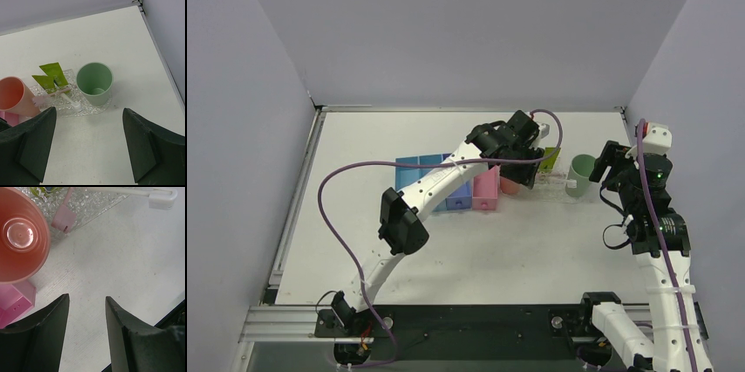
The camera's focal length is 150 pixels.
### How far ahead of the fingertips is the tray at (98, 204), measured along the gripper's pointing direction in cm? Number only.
19.8

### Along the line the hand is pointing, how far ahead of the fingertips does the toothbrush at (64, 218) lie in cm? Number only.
7.9

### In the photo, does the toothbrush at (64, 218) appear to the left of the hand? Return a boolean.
True

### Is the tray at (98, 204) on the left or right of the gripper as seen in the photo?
right

